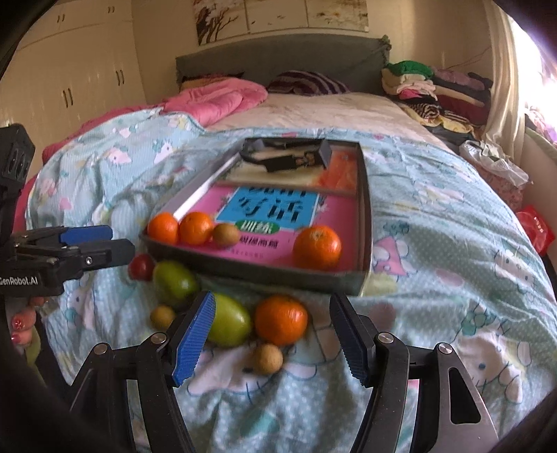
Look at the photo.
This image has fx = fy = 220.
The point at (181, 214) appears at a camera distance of 10.4 inches.
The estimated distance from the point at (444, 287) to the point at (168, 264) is 10.3 inches.
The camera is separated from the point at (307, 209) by 10.0 inches.
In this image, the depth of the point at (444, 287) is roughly 6.1 inches.
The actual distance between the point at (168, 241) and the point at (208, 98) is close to 46.6 inches.
